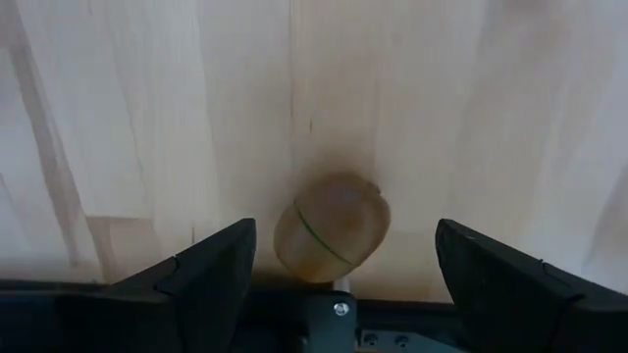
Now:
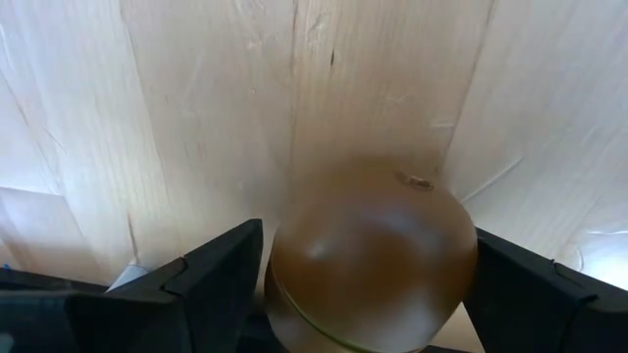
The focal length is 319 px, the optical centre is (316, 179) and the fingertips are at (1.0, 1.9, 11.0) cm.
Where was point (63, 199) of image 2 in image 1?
[151, 221]
